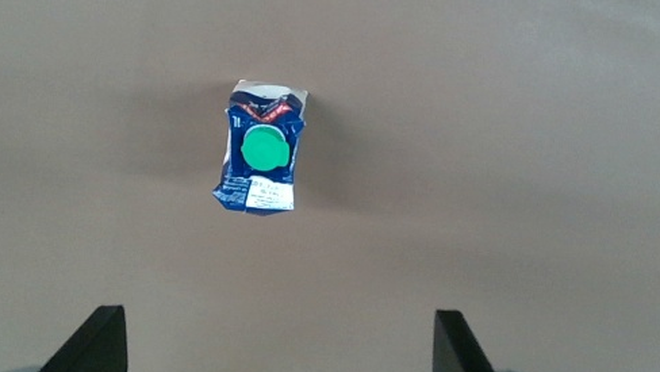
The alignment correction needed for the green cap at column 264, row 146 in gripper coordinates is 1.1 inches to the left and 0.9 inches up.
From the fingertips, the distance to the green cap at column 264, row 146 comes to 9.0 inches.
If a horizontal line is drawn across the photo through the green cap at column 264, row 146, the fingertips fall below it.
